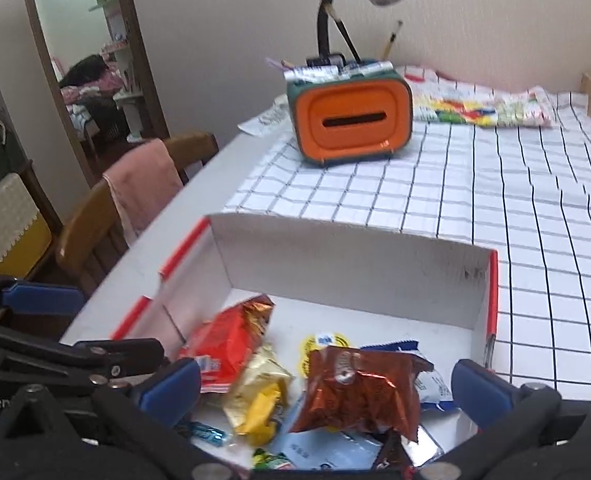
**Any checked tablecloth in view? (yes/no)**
Yes.

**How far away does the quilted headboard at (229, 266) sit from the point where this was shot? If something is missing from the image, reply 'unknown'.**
unknown

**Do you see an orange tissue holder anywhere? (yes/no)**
Yes.

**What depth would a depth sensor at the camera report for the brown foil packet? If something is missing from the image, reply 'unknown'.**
23.8 centimetres.

